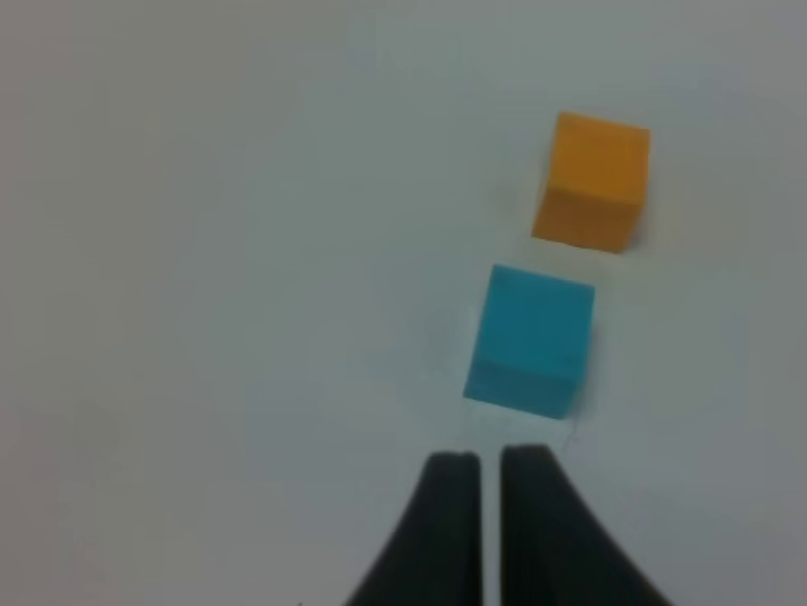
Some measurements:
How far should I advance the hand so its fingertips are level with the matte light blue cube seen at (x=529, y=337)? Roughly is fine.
Looks like 21 centimeters.
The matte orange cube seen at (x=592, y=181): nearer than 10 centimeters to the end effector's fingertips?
no
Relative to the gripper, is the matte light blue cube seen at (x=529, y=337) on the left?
no
